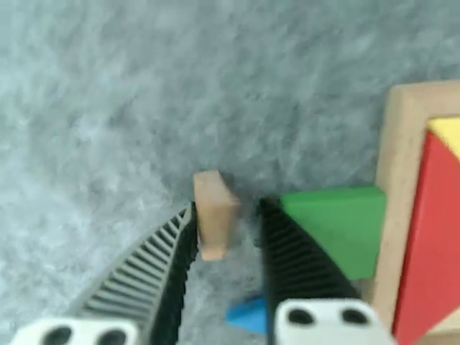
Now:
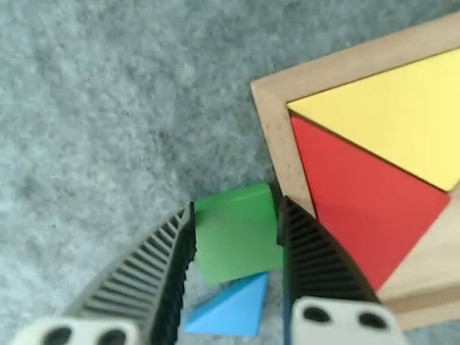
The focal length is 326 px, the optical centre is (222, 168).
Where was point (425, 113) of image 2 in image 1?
out of view
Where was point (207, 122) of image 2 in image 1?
[342, 110]
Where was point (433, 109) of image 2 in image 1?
out of view
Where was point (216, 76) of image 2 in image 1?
[374, 64]
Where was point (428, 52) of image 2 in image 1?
out of view
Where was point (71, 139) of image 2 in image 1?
[191, 85]
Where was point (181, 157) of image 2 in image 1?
[299, 139]
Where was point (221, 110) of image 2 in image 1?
[362, 101]
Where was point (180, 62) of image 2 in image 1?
[345, 37]
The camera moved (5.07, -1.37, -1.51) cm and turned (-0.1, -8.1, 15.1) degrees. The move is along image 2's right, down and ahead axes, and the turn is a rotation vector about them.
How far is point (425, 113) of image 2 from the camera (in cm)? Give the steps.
In image 1: out of view, so can't triangulate
Depth ≈ 10.5 cm
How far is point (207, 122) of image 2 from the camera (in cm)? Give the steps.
In image 1: (342, 110)
Lens distortion: small
Without the rotation = (342, 110) rotated by (0.1, 8.1, -15.1) degrees = (376, 68)
Shift in x = 376 − 207 = 169 px
Pixels from centre = 376 − 222 = 154 px
Depth = (focal length × move right − pixels from centre × move ahead) / shift = (326 × 5.07 − 154 × (-1.51)) / 169 = (1652.82 − (-232.54)) / 169 = 1885.36 / 169 = 11.2 cm
